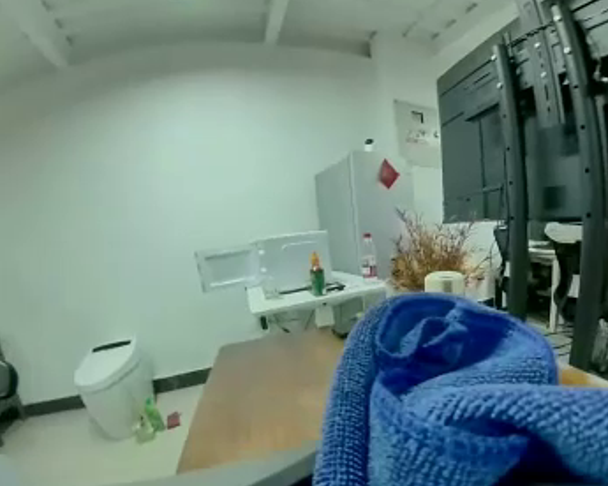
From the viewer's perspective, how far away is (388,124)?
226.6cm

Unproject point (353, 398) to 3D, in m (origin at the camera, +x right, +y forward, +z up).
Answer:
(0.012, 0.065, -0.044)

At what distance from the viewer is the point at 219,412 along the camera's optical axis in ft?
1.194

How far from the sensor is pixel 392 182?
1734 mm

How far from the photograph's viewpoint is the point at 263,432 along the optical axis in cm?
30.1

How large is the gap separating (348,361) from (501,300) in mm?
3077

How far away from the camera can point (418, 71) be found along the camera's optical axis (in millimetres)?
2304

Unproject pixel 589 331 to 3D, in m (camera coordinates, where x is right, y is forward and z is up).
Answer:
(0.572, 0.318, -0.150)

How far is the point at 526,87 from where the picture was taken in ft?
1.702

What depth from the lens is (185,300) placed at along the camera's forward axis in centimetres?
200.4

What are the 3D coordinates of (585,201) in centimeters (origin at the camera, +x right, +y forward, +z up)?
(53.1, 34.6, 12.2)

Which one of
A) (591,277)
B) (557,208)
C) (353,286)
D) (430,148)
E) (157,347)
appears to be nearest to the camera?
(591,277)

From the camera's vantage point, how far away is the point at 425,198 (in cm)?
223.6

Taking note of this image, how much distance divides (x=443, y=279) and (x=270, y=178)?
190.6 cm

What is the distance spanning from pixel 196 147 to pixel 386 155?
4.555ft

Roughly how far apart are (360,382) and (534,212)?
78.5cm

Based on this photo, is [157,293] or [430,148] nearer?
[157,293]

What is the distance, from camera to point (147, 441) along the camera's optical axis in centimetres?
131.4

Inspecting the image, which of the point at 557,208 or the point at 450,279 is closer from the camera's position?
the point at 450,279

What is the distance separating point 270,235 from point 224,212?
14.94 inches

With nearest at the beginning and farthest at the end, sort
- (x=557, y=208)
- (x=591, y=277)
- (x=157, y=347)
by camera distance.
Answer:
(x=591, y=277), (x=557, y=208), (x=157, y=347)

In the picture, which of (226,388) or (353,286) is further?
(353,286)

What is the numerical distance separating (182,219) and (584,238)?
2.218 metres
